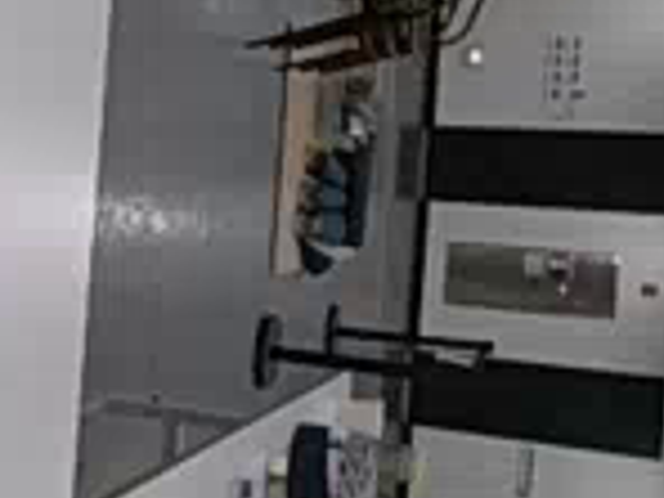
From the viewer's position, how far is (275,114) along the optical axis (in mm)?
4393

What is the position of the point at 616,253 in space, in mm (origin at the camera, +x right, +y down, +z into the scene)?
(2589, 26, 9975)

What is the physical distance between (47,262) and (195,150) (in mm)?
3067

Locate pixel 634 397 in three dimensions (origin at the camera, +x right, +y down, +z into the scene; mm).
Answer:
(2751, 1381, 10064)

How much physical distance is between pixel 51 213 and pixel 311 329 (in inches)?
196.09

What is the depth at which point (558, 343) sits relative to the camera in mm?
10171

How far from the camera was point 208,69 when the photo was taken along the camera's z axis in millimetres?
3501

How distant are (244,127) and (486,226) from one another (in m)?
6.51

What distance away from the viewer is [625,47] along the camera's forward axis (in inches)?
385.45

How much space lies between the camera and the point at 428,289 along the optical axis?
34.018 feet

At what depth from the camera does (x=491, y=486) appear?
10.37m

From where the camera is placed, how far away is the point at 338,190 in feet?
16.41

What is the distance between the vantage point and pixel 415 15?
3.58 meters

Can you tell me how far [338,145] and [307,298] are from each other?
0.81m

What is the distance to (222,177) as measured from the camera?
3.75m

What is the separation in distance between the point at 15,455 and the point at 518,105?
391.13 inches

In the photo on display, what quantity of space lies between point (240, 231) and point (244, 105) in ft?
1.69

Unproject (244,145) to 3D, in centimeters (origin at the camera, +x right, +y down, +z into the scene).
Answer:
(-36.3, -42.2, 397.9)
